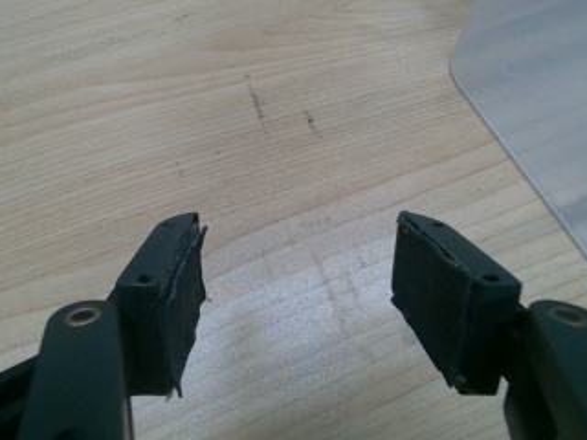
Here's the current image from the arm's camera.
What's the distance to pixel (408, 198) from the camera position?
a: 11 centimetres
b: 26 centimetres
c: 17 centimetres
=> c: 17 centimetres
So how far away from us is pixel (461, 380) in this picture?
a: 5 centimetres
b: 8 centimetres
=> b: 8 centimetres
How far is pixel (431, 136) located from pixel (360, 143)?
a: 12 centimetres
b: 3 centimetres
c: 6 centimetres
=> b: 3 centimetres
